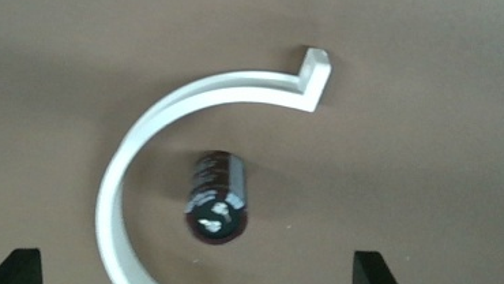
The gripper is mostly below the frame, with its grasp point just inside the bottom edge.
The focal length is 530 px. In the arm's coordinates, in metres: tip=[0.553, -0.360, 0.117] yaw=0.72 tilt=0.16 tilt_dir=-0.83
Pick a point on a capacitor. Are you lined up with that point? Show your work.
Capacitor: at (215, 212)
Spot straight below the gripper: (210, 139)
Gap right in the image ≈ 0.004 m
Gap up in the image ≈ -0.017 m
Image right, in the arm's axes = (cos(yaw), sin(yaw)) = (cos(0.72), sin(0.72)) = (0.752, 0.659)
Image up, in the arm's axes = (-sin(yaw), cos(yaw)) = (-0.659, 0.752)
Move = gap right * image right + gap up * image up = 0.004 * (0.752, 0.659) + (-0.017) * (-0.659, 0.752) = (0.014, -0.010) m
Target = tip + move = (0.553, -0.360) + (0.014, -0.010) = (0.567, -0.370) m
Distance to move = sqrt(0.014^2 + (-0.010)^2) = 0.017 m
Lined up (within 0.02 m)? 0.017 < 0.02, so yes
